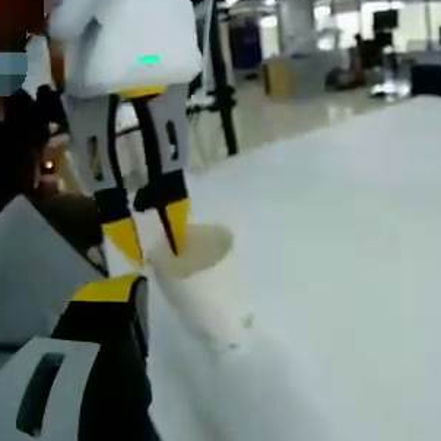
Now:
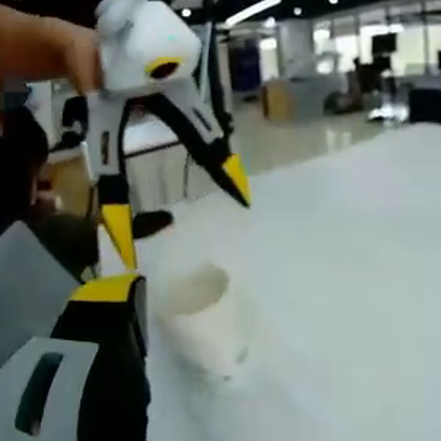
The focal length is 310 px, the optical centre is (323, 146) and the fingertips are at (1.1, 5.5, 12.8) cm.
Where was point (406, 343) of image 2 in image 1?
[411, 314]
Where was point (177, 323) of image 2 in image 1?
[183, 286]
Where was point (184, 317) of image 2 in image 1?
[190, 280]
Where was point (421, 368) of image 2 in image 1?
[426, 340]
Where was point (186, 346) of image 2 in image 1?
[191, 310]
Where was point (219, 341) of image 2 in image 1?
[225, 307]
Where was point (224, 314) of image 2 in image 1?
[229, 279]
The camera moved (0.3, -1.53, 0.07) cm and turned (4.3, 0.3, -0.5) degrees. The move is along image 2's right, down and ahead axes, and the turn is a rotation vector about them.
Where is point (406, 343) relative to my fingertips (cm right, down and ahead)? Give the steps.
Same point in image 1: (411, 314)
Lens distortion: too large to triangulate
Depth by eye ≈ 26.4 cm
Right of the camera ≈ 8.6 cm
Down from the camera ≈ 20.4 cm
From the fingertips = (right, down, depth) − fingertips = (8.6, 20.4, 26.4) − (1.1, 5.5, 12.8) = (7.5, 14.9, 13.6) cm
Between the fingers? no
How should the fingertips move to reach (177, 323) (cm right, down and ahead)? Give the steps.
Same point in image 1: (183, 286)
Lens distortion: too large to triangulate
Depth by eye ≈ 18.4 cm
Right of the camera ≈ -10.8 cm
Down from the camera ≈ 13.2 cm
From the fingertips = (right, down, depth) − fingertips = (-10.8, 13.2, 18.4) − (1.1, 5.5, 12.8) = (-11.9, 7.7, 5.6) cm
Between the fingers? no
